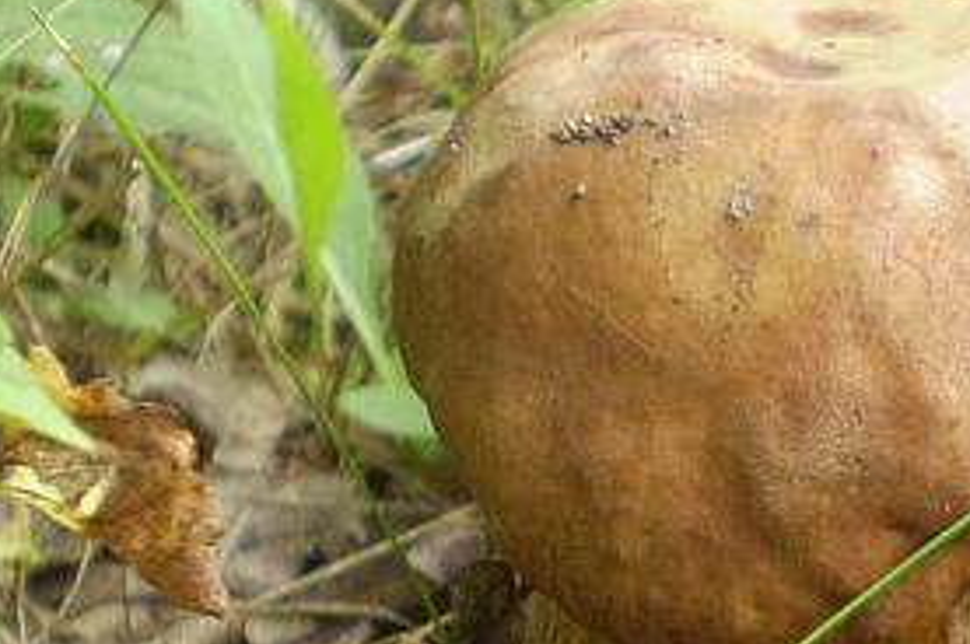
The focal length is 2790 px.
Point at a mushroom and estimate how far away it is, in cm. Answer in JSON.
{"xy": [845, 400], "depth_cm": 24.6}
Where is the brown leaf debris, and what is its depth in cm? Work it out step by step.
Pixel: (120, 484)
Edges: (33, 369), (225, 586)
Apparent size = √((225 − 33)² + (586 − 369)²) = 290 px
Actual size ≈ 2.8 cm
Depth = focal length × actual size / apparent size = 2790 × 2.8 / 290 = 26.9 cm
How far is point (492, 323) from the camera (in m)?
0.26
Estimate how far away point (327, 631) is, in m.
0.33
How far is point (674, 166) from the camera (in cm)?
25.2
